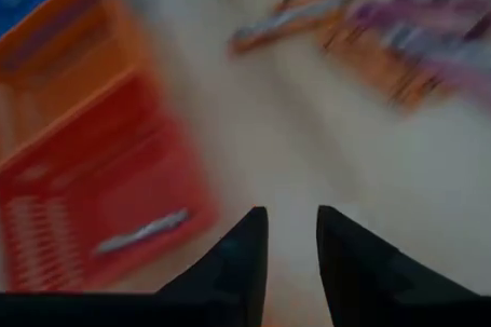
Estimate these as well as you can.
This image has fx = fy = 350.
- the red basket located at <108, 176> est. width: 146 mm
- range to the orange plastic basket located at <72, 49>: 322 mm
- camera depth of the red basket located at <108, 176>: 290 mm
